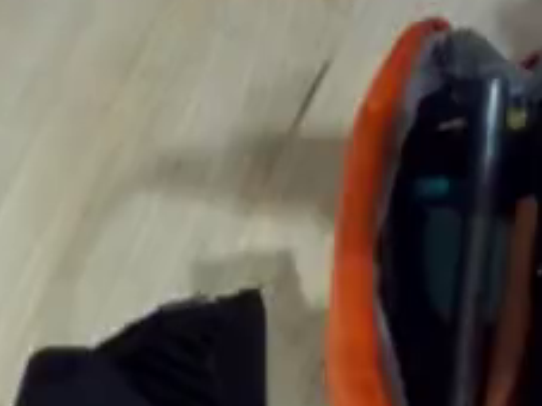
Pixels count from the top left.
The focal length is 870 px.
(1) Measure how far the bag at (371, 337) and the silver-grey pen at (478, 266) are from each other.
A) 75mm B) 45mm
Solution: A
(2) Depth to the spot at (395, 87), please.
A) 240mm B) 417mm C) 80mm D) 138mm
Solution: A
(3) So how far away from us is the silver-grey pen at (478, 266) in this picture?
A) 154mm B) 285mm
Solution: B
